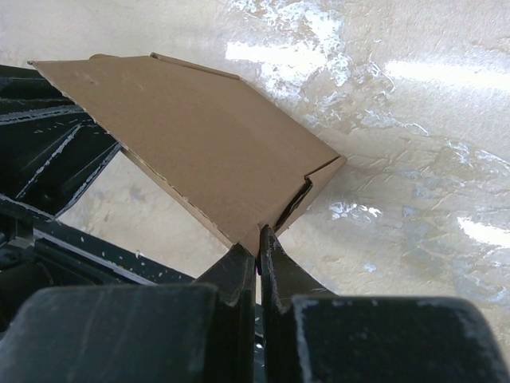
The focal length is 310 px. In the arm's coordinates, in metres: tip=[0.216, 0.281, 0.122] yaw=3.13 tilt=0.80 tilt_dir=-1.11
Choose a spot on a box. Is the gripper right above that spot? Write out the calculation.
Box: at (237, 163)
Going straight down, the gripper lands at: (320, 195)
Offset right in the picture ≈ -0.007 m
Offset up in the picture ≈ 0.034 m
Picture right, in the arm's axes = (cos(yaw), sin(yaw)) = (cos(3.13), sin(3.13)) = (-1.000, 0.012)
Picture up, in the arm's axes = (-sin(yaw), cos(yaw)) = (-0.012, -1.000)
Move = offset right · picture right + offset up · picture up = -0.007 · (-1.000, 0.012) + 0.034 · (-0.012, -1.000) = (0.007, -0.034) m
New position = tip + move = (0.216, 0.281) + (0.007, -0.034) = (0.223, 0.247) m
Length of the move = √(0.007² + (-0.034)²) = 0.035 m
Lined up (within 0.02 m)? 0.035 ≥ 0.02, so no
